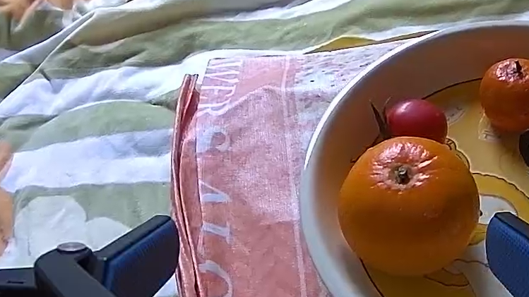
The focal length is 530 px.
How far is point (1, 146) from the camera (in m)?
0.640
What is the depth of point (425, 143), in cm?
21.5
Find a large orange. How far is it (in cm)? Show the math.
Location: (406, 205)
Edge pixels: (337, 207), (479, 207)
Span in pixels = 479 - 337 = 142 px
Physical span: about 5.6 cm
Distance = focal length * physical span / span in pixels = 530 * 5.6 / 142 = 20.9 cm
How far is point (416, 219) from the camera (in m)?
0.193
